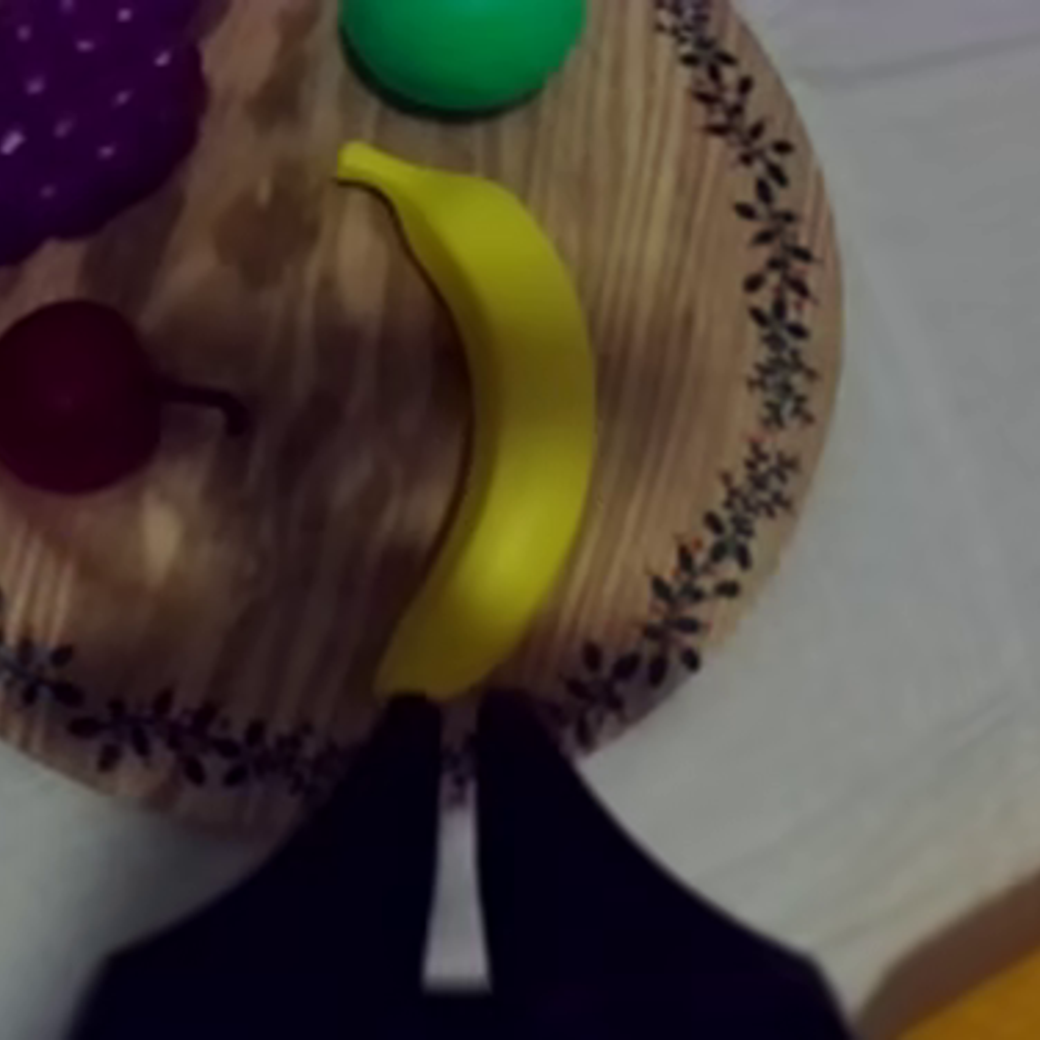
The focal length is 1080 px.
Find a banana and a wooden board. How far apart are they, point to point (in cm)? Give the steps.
Banana: pixel (479, 244), depth ~ 26.3 cm
Wooden board: pixel (145, 623), depth ~ 26.3 cm
Offset across the image ~ 12.8 cm
Depth offset = 26.3 - 26.3 = 0.0 cm
Distance = sqrt(offset across the image**2 + depth offset**2) = sqrt(12.8**2 + 0.0**2) = 12.8 cm
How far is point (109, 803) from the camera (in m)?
0.263
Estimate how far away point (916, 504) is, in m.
0.323
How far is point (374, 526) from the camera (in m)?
0.280
